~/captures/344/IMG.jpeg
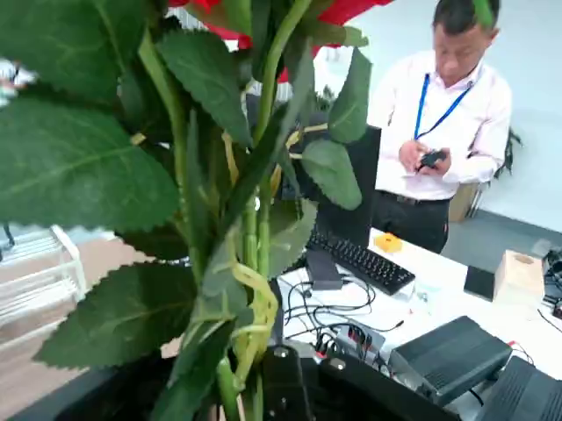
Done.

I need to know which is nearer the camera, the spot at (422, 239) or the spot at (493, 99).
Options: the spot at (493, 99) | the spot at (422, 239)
the spot at (493, 99)
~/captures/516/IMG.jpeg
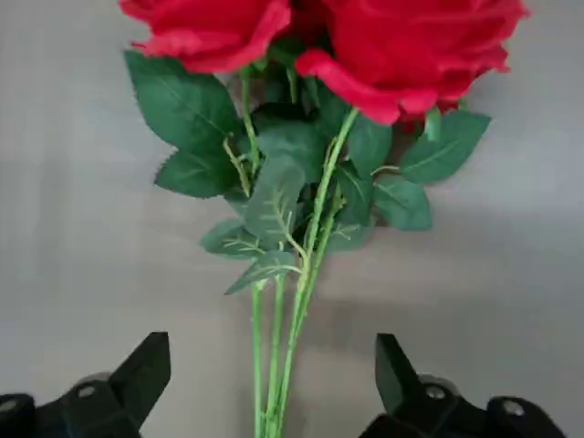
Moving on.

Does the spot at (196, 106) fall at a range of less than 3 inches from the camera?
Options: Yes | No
No
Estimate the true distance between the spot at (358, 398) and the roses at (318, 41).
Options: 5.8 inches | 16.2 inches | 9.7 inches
9.7 inches
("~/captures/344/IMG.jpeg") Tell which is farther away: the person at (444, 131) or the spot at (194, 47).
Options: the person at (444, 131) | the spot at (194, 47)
the person at (444, 131)
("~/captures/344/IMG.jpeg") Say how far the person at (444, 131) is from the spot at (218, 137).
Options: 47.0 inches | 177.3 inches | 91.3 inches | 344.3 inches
47.0 inches
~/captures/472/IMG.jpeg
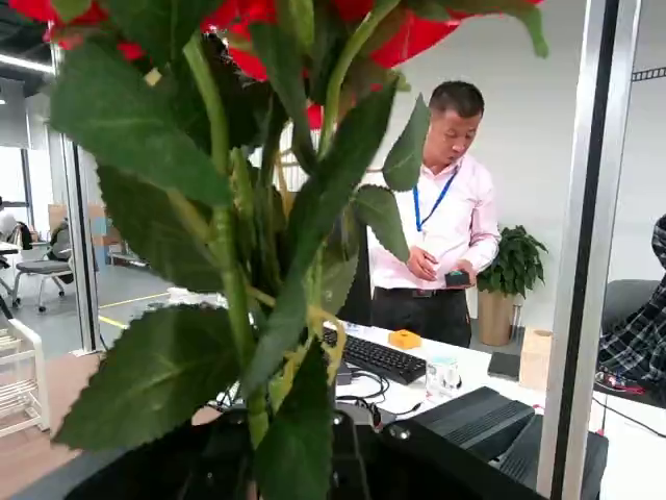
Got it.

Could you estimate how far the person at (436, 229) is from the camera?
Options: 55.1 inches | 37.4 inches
55.1 inches
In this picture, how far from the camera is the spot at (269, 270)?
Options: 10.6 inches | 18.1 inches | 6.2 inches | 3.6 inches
3.6 inches
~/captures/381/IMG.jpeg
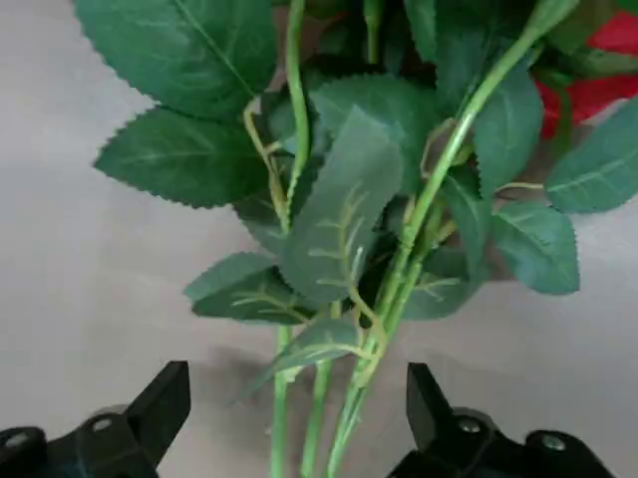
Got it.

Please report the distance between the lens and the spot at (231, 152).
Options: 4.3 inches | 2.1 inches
4.3 inches
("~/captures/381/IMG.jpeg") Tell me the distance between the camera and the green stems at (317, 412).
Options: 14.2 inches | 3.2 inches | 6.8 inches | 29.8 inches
6.8 inches
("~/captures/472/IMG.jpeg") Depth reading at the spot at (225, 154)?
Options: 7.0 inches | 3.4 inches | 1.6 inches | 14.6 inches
3.4 inches
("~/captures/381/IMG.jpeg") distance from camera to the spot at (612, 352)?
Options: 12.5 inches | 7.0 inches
7.0 inches
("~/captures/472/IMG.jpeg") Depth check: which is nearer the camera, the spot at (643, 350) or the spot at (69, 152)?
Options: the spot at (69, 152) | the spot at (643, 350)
the spot at (69, 152)
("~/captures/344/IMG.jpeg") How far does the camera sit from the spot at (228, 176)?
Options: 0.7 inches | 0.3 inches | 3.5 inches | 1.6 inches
3.5 inches
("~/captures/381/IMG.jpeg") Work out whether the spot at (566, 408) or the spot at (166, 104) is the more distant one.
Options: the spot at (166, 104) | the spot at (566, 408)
the spot at (566, 408)
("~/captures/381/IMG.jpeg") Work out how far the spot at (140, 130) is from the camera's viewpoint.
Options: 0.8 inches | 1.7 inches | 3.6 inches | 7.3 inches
3.6 inches
